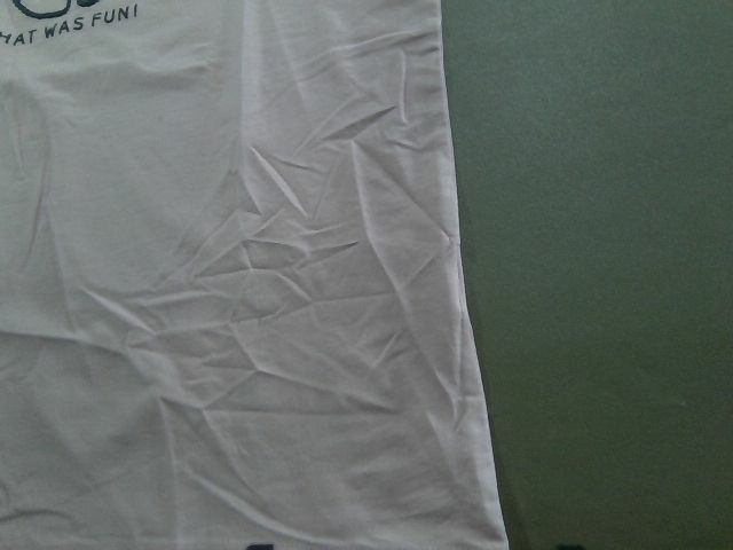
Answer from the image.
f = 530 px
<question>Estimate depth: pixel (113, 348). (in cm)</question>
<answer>approx. 27.0 centimeters</answer>
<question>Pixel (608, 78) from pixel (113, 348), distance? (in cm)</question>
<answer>approx. 27.9 centimeters</answer>
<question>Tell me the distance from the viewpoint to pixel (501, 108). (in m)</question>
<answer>approx. 0.261 meters</answer>
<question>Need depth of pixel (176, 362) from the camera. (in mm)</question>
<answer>approx. 261 millimeters</answer>
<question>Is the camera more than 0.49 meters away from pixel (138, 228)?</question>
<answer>no</answer>
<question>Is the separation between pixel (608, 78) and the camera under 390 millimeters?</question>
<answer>yes</answer>
